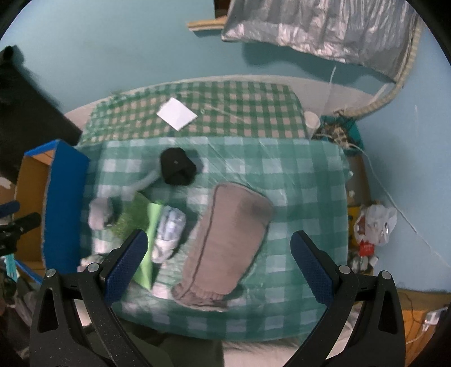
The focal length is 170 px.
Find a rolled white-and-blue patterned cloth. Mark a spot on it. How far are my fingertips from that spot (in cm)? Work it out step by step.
Where the fingertips would meet: pixel (219, 230), depth ~ 12.9 cm
Rolled white-and-blue patterned cloth: pixel (170, 226), depth ~ 24.3 cm
Ahead = object depth - fingertip depth = 24.3 - 12.9 = 11.4 cm
Right of the fingertips ~ -7.1 cm
Down from the fingertips ~ 2.7 cm
Distance = sqrt(ahead**2 + right**2 + down**2) = sqrt(11.4**2 + (-7.1)**2 + 2.7**2) = 13.7 cm
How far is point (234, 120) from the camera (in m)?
0.736
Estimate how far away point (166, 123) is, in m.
0.742
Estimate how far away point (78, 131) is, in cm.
99.2
